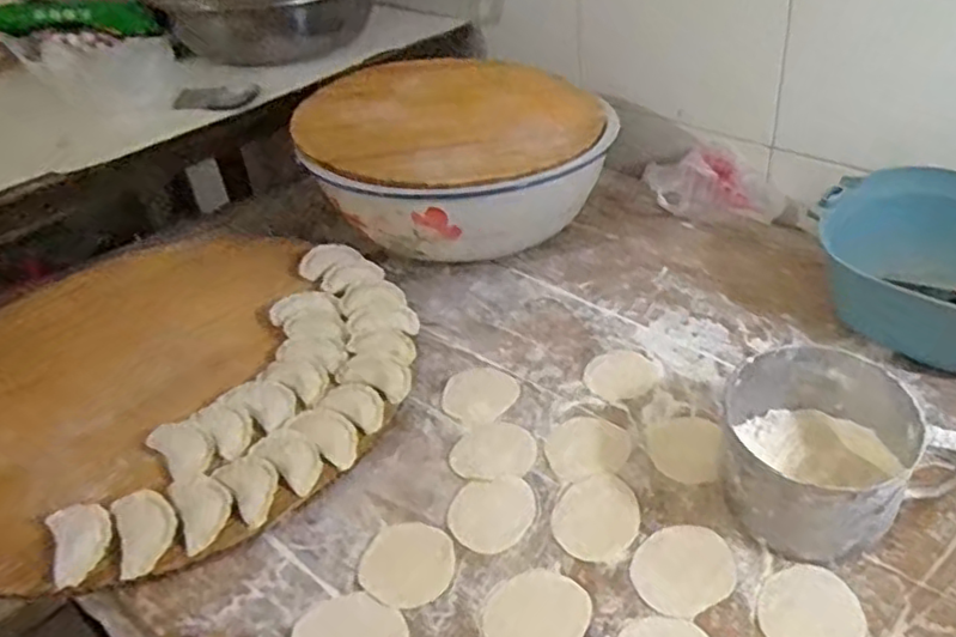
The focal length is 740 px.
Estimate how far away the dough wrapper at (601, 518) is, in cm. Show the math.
Opposite edges: (595, 473), (595, 564)
Physical span ≈ 7.2 cm
Span in pixels = 564 − 473 = 91 px
Depth = focal length × physical span ÷ span in pixels = 740 × 7.2 ÷ 91 = 58.5 cm
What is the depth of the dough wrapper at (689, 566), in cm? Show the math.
Opposite edges: (628, 571), (737, 571)
Physical span ≈ 8.0 cm
Span in pixels = 737 − 628 = 109 px
Depth = focal length × physical span ÷ span in pixels = 740 × 8.0 ÷ 109 = 54.3 cm
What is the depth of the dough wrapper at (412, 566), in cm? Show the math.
Opposite edges: (357, 567), (455, 567)
Physical span ≈ 7.3 cm
Span in pixels = 455 − 357 = 98 px
Depth = focal length × physical span ÷ span in pixels = 740 × 7.3 ÷ 98 = 55.1 cm
